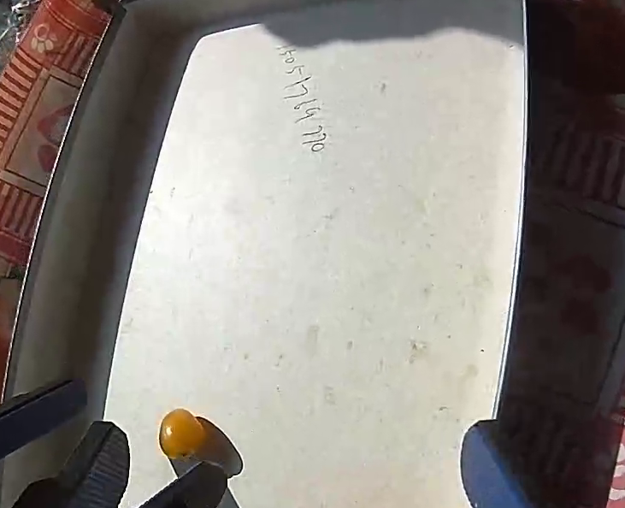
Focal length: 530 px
Say which is nearer to the lens: pixel [507, 158] or pixel [191, 174].
Answer: pixel [507, 158]
Looking at this photo, what's the depth of pixel [548, 208] (m)?
Answer: 0.172
Pixel [467, 159] and pixel [178, 264]: which of them is farther from the lens?
Answer: pixel [178, 264]
Less than 0.42 meters from the camera: is that where pixel [486, 171] is?
Answer: Yes.
